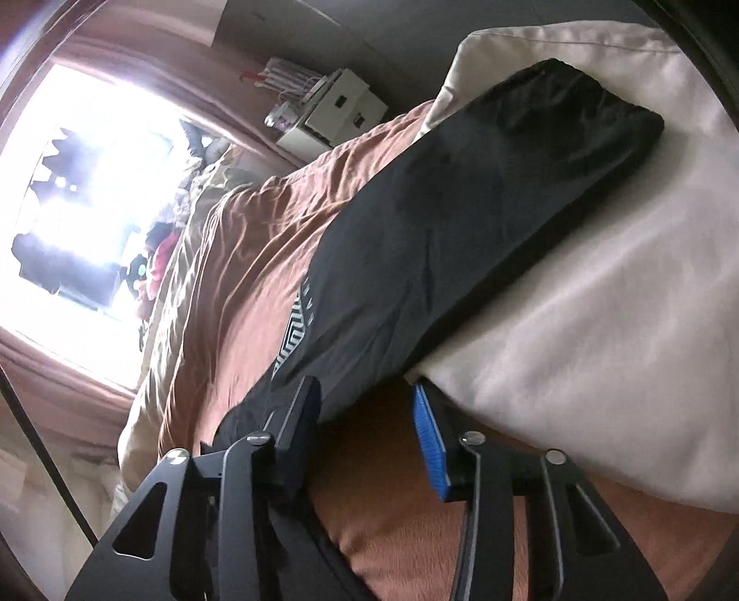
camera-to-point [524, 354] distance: 9.3 cm
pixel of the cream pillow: [601, 324]
